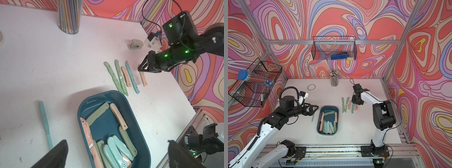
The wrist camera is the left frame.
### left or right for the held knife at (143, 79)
It's right for the held knife at (143, 79).

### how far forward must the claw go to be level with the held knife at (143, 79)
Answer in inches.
About 15.6 in.

